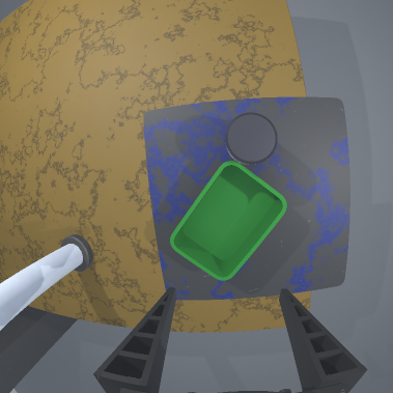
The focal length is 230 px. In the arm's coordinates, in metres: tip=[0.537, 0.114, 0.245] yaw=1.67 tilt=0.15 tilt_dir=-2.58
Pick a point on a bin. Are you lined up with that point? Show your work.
Bin: at (228, 221)
Where the gripper would land: (231, 211)
Error right in the picture ≈ -0.005 m
Error up in the picture ≈ -0.019 m
Picture right, in the arm's axes = (cos(yaw), sin(yaw)) = (cos(1.67), sin(1.67)) = (-0.099, 0.995)
Picture up, in the arm's axes = (-sin(yaw), cos(yaw)) = (-0.995, -0.099)
Move = error right · picture right + error up · picture up = -0.005 · (-0.099, 0.995) + (-0.019) · (-0.995, -0.099) = (0.019, -0.003) m
Target = tip + move = (0.537, 0.114) + (0.019, -0.003) = (0.556, 0.111) m
Distance to move = √(0.019² + (-0.003)²) = 0.019 m
Lined up (within 0.02 m)? 0.019 < 0.02, so yes
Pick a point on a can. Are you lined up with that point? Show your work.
Can: at (251, 138)
Where the gripper would land: (231, 211)
Error right in the picture ≈ 0.023 m
Error up in the picture ≈ 0.125 m
Picture right, in the arm's axes = (cos(yaw), sin(yaw)) = (cos(1.67), sin(1.67)) = (-0.099, 0.995)
Picture up, in the arm's axes = (-sin(yaw), cos(yaw)) = (-0.995, -0.099)
Move = error right · picture right + error up · picture up = 0.023 · (-0.099, 0.995) + 0.125 · (-0.995, -0.099) = (-0.127, 0.011) m
Target = tip + move = (0.537, 0.114) + (-0.127, 0.011) = (0.410, 0.125) m
Distance to move = √((-0.127)² + 0.011²) = 0.127 m
Lined up (within 0.02 m)? 0.127 ≥ 0.02, so no
